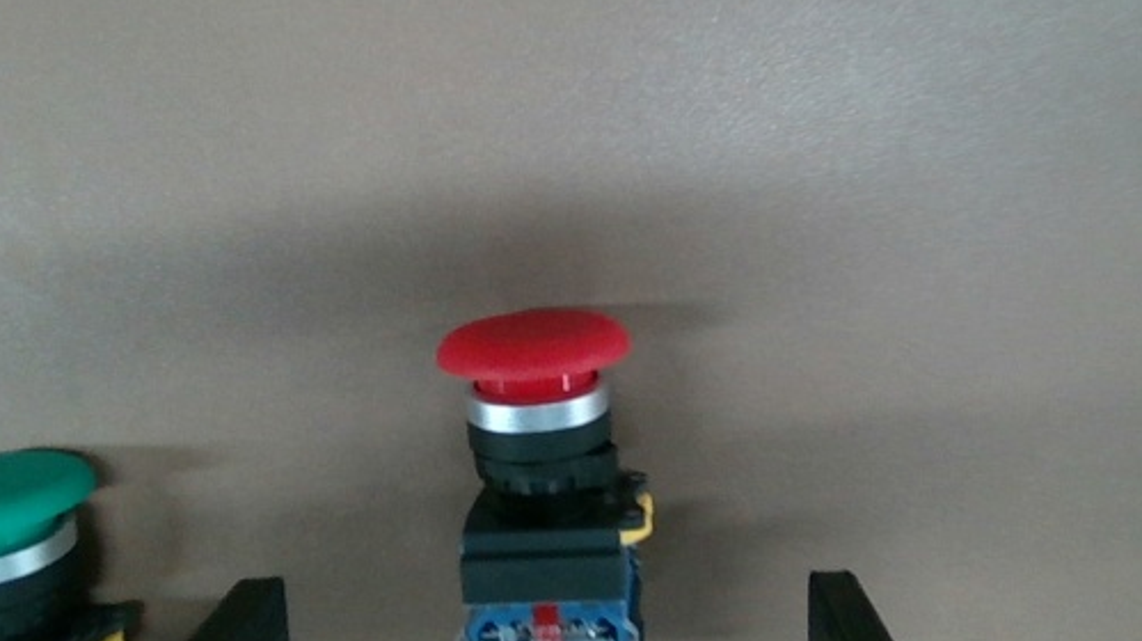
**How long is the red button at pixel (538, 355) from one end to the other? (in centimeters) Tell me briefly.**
Probably 3.8 centimetres.

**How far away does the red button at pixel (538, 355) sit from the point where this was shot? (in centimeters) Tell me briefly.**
Maybe 17.8 centimetres.

